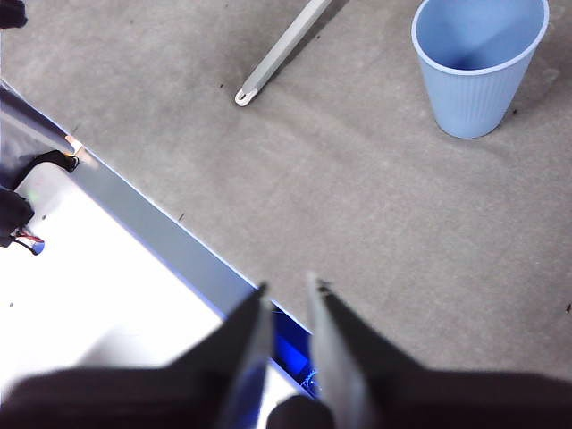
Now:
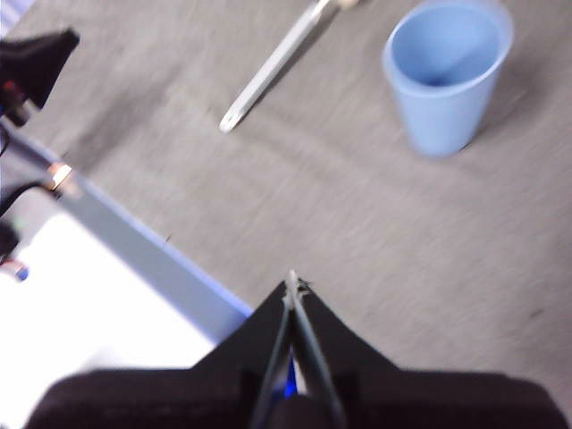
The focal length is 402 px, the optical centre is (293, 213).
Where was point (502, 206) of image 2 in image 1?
[533, 193]
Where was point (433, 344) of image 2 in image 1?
[454, 334]
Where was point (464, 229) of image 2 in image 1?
[491, 216]
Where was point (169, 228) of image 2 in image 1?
[182, 206]
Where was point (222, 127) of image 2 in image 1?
[235, 104]
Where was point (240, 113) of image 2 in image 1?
[255, 90]
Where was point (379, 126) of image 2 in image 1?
[403, 105]
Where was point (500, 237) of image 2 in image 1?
[530, 225]
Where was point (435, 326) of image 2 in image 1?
[458, 316]
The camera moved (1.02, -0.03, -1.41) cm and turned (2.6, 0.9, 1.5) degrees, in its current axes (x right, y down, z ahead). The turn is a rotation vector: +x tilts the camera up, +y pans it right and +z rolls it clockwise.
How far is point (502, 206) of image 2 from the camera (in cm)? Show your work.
Same point in image 1: (533, 193)
Lens distortion: small
Corrected for the turn = (533, 193) rotated by (-2.6, -0.9, -1.5) degrees = (524, 205)
Parallax in x = 524 - 502 = 22 px
Pixels from centre = 524 - 293 = 231 px
Depth = (focal length * move right - pixels from centre * move ahead) / parallax = (402 * 1.02 - 231 * (-1.41)) / 22 = (410.04 - (-325.71)) / 22 = 735.75 / 22 = 33.4 cm
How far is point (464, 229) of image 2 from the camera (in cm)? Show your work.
Same point in image 1: (491, 216)
Lens distortion: small
Corrected for the turn = (491, 216) rotated by (-2.6, -0.9, -1.5) degrees = (484, 229)
Parallax in x = 484 - 464 = 20 px
Pixels from centre = 484 - 293 = 191 px
Depth = (focal length * move right - pixels from centre * move ahead) / parallax = (402 * 1.02 - 191 * (-1.41)) / 20 = (410.04 - (-269.31)) / 20 = 679.35 / 20 = 34.0 cm
